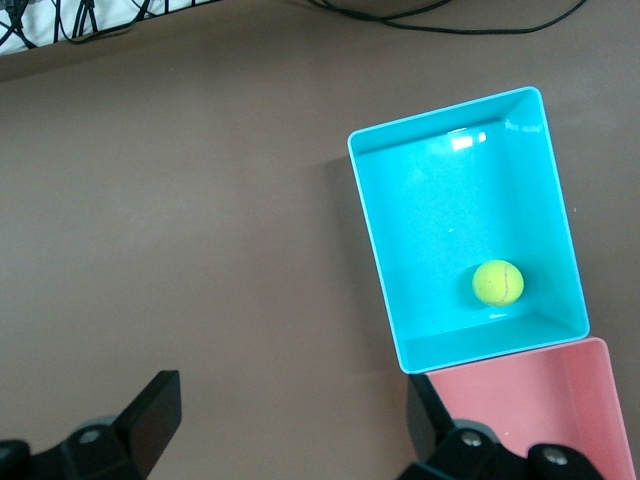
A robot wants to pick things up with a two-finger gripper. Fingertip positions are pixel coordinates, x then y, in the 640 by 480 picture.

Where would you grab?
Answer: [[495, 308], [496, 255]]

